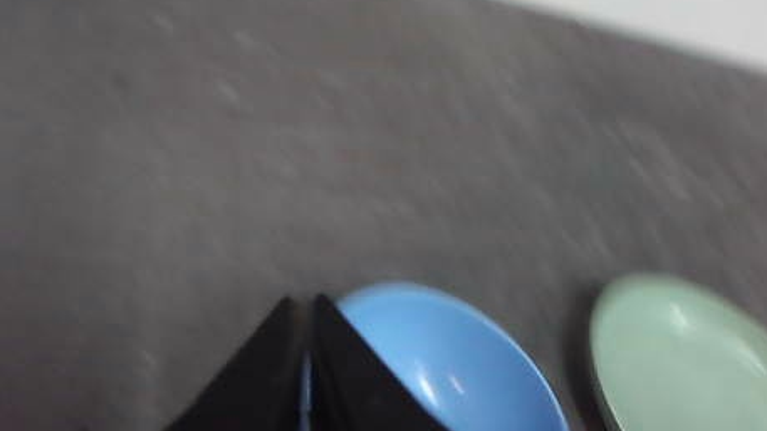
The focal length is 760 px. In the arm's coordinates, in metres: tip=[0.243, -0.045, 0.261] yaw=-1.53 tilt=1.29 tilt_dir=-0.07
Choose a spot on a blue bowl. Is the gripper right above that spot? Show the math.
Blue bowl: at (462, 378)
Going straight down, the gripper lands: below the image
Gap right in the image ≈ 0.163 m
Gap up in the image ≈ 0.163 m
Image right, in the arm's axes = (cos(yaw), sin(yaw)) = (cos(-1.53), sin(-1.53)) = (0.041, -0.999)
Image up, in the arm's axes = (-sin(yaw), cos(yaw)) = (0.999, 0.041)
Move = gap right × image right + gap up × image up = 0.163 × (0.041, -0.999) + 0.163 × (0.999, 0.041) = (0.170, -0.156) m
Target = tip + move = (0.243, -0.045) + (0.170, -0.156) = (0.413, -0.201) m
Distance to move = √(0.170² + (-0.156)²) = 0.231 m
Lined up (within 0.02 m)? 0.231 ≥ 0.02, so no
